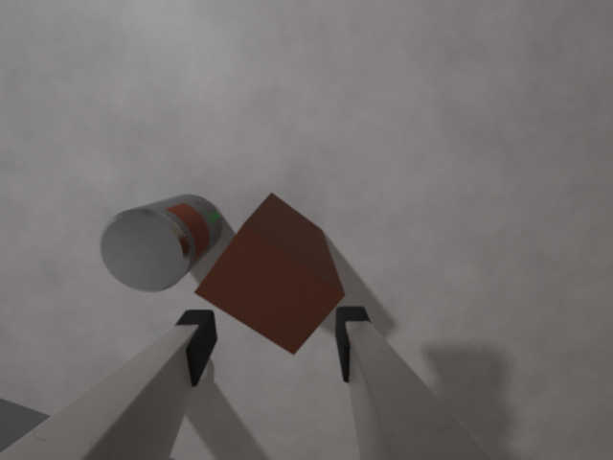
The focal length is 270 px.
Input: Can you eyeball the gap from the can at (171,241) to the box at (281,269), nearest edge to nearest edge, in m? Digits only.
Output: 0.03
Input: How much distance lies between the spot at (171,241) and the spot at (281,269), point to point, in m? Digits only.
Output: 0.11
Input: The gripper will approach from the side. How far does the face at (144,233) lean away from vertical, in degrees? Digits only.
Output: 90
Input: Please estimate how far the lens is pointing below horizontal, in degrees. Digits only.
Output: 76
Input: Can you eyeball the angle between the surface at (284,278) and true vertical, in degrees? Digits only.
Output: 90
